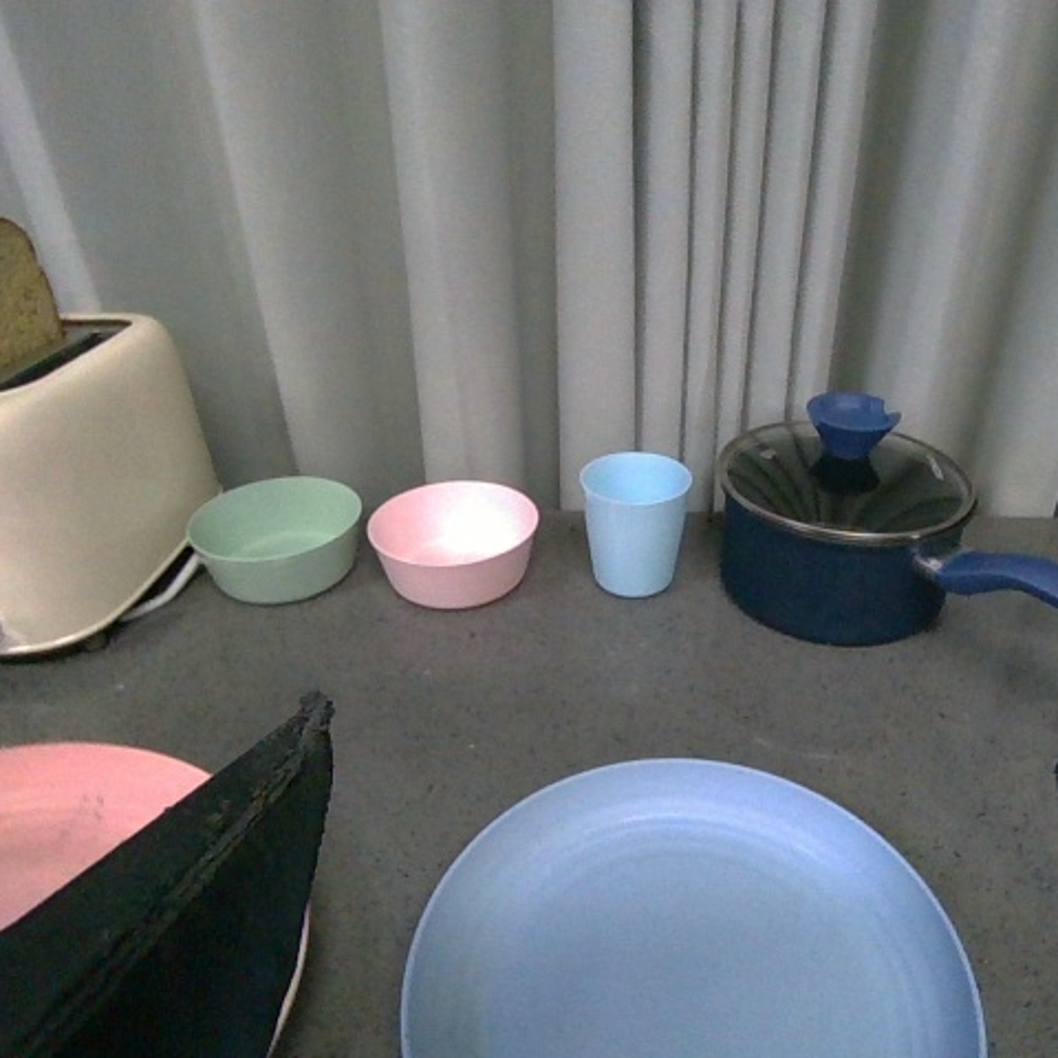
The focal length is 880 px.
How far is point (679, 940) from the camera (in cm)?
37.7
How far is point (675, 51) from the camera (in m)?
0.528
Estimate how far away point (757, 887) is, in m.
0.400
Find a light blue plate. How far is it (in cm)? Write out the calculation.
Position in the image: (693, 909)
Edges: (426, 909), (940, 909)
Size in pixels = 940 - 426 = 514 px
Actual size ~ 21.4 cm
Distance from the camera = focal length * actual size / size in pixels = 880 * 21.4 / 514 = 36.6 cm
